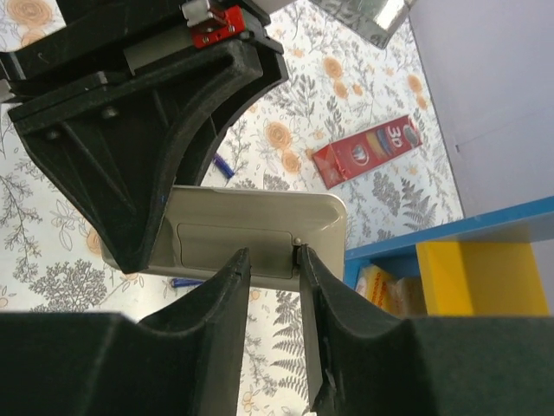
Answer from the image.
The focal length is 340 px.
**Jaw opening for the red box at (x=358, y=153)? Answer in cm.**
5.3 centimeters

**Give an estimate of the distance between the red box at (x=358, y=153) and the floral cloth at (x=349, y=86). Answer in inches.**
6.1 inches

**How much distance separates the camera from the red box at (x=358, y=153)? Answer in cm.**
47.1 centimeters

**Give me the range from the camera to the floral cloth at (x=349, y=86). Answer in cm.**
56.0 centimeters

